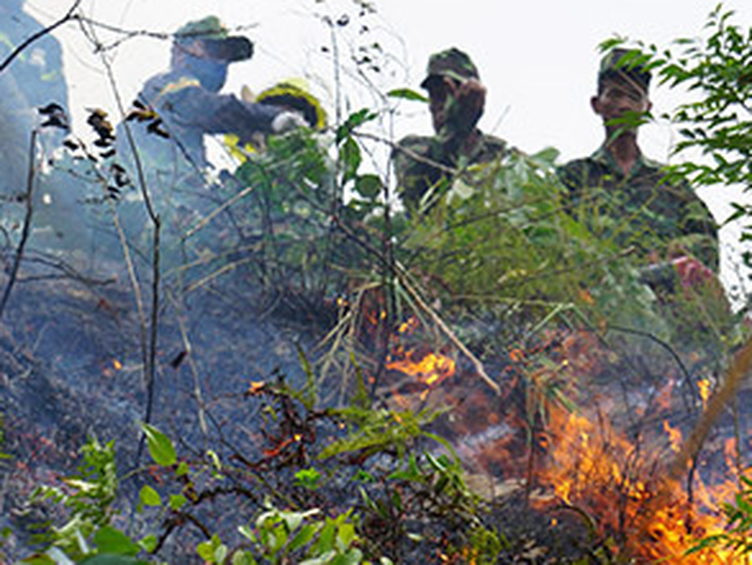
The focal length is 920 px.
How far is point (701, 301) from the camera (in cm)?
247.4
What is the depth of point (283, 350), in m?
2.174
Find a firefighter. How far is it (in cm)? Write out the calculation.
Location: (206, 96)
Opposite edges: (170, 42), (252, 137)
Size in the image = √((252 − 170)² + (137 − 42)²) = 125 px
Actual size ≈ 46.7 cm
Depth = focal length × actual size ÷ size in the image = 920 × 46.7 ÷ 125 = 343.7 cm
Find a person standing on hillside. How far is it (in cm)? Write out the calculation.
Location: (640, 186)
Opposite edges: (599, 65), (683, 283)
Size in the image = √((683 − 599)² + (283 − 65)²) = 234 px
Actual size ≈ 71.7 cm
Depth = focal length × actual size ÷ size in the image = 920 × 71.7 ÷ 234 = 281.9 cm
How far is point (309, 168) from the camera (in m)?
2.356
